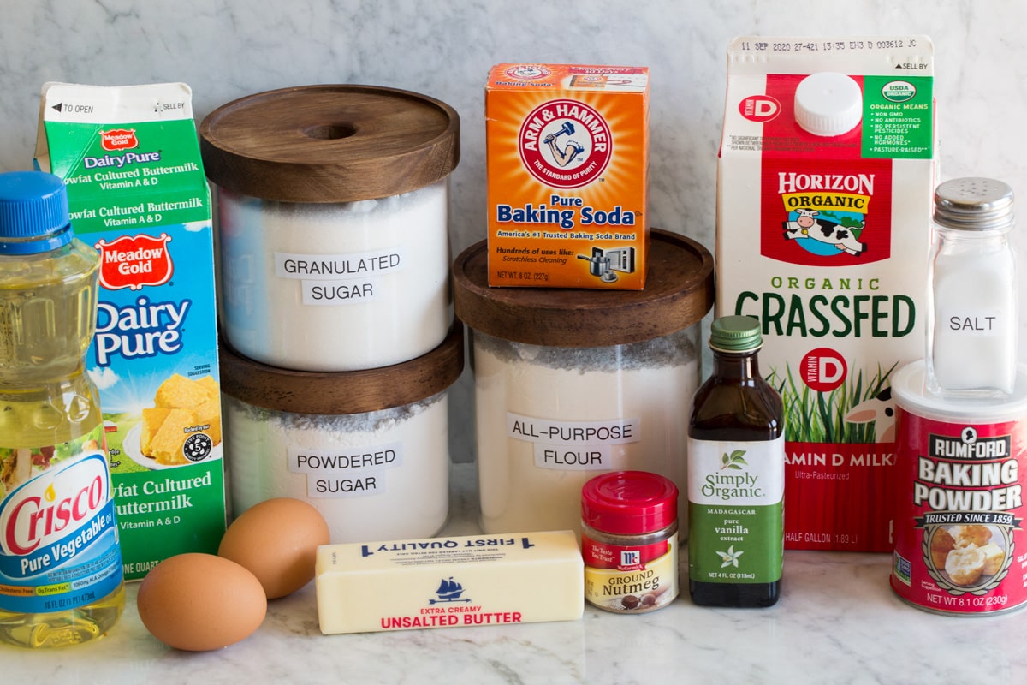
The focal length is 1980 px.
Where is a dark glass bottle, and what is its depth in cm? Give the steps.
Position in the image: (735, 477)
Endpoints: (735, 317), (735, 606)
Span in the image = 606 - 317 = 289 px
Physical span ≈ 13.3 cm
Depth = focal length × physical span / span in the image = 1980 × 13.3 / 289 = 91.1 cm
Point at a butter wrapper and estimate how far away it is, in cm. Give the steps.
Position in the image: (448, 582)
Endpoints: (317, 591), (582, 574)
Span in the image = √((582 - 317)² + (591 - 574)²) = 266 px
Physical span ≈ 12.4 cm
Depth = focal length × physical span / span in the image = 1980 × 12.4 / 266 = 92.3 cm
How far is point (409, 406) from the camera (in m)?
0.980
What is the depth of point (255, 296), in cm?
95.7
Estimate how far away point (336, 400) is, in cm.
95.7
